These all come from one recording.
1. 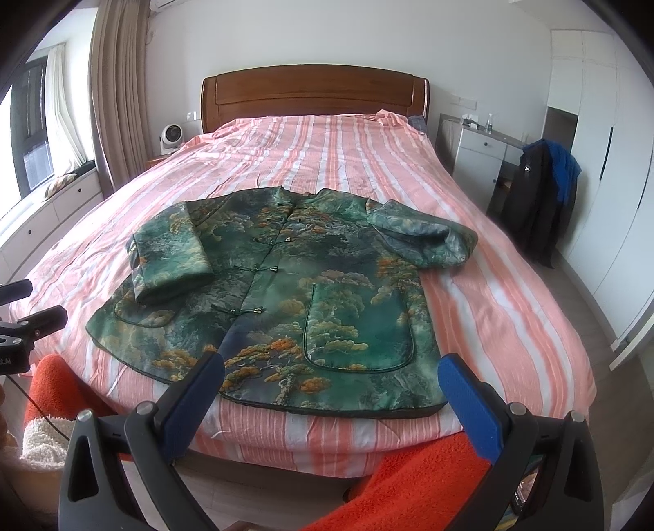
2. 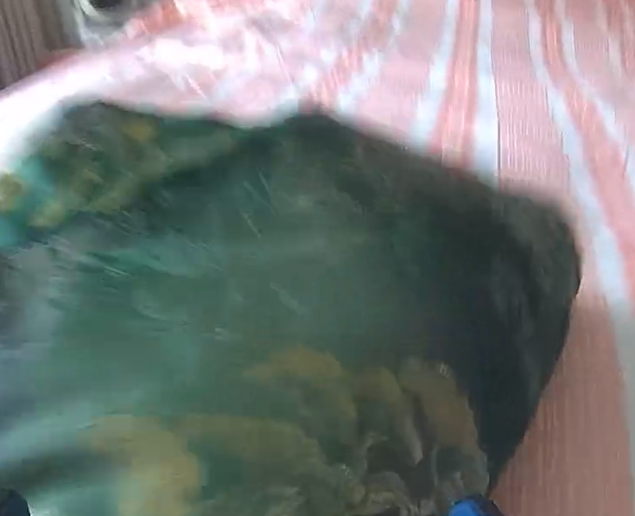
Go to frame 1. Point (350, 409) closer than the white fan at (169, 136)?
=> yes
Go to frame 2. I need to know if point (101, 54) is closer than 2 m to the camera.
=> yes
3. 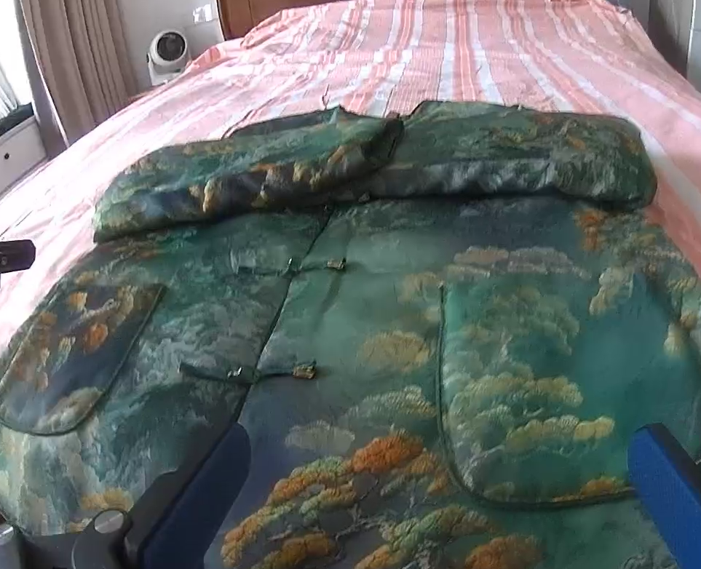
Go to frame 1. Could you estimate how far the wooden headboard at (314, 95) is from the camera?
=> Roughly 1.50 m.
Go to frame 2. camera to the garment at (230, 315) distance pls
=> The garment at (230, 315) sits about 0.16 m away.
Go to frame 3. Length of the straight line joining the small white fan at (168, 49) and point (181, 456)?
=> Roughly 2.29 m in a straight line.
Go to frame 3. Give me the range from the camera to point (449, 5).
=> Maybe 1.38 m.
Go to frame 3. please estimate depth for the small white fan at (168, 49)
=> The small white fan at (168, 49) sits about 1.91 m away.
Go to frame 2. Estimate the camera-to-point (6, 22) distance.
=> Approximately 1.65 m.
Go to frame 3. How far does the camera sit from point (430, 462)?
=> The camera is 0.18 m from point (430, 462).
